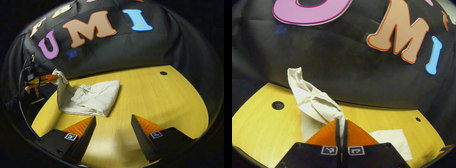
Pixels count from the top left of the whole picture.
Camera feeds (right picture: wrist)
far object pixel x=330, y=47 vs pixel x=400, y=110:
Pixel x=400, y=110
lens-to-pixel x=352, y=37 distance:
27.2 centimeters
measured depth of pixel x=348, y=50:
30.0 centimeters
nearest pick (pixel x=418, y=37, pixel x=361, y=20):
Pixel x=361, y=20
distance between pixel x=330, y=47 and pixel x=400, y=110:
60.7 centimeters
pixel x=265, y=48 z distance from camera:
24.2 centimeters
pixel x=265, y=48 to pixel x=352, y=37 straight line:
31.7 centimeters
